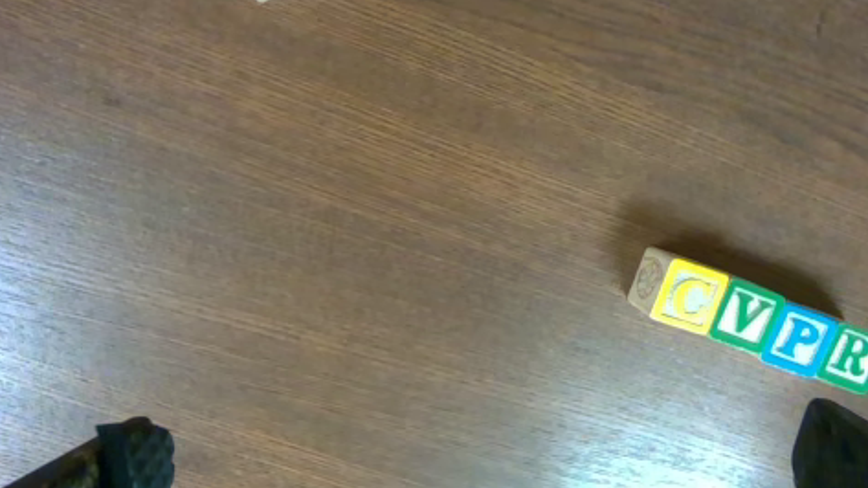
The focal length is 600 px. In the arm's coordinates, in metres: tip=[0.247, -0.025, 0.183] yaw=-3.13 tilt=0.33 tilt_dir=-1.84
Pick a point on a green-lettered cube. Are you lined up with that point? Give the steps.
Green-lettered cube: at (751, 303)
Where the gripper would land: (426, 250)
Gap right in the image ~ 0.146 m
Gap up in the image ~ -0.020 m
Image right, in the arm's axes = (cos(yaw), sin(yaw)) = (cos(-3.13), sin(-3.13)) = (-1.000, -0.012)
Image up, in the arm's axes = (-sin(yaw), cos(yaw)) = (0.012, -1.000)
Move = gap right * image right + gap up * image up = 0.146 * (-1.000, -0.012) + (-0.020) * (0.012, -1.000) = (-0.146, 0.018) m
New position = tip + move = (0.247, -0.025) + (-0.146, 0.018) = (0.101, -0.007) m
Length of the move = sqrt((-0.146)**2 + 0.018**2) = 0.147 m
Lined up (within 0.02 m)? 0.147 >= 0.02, so no
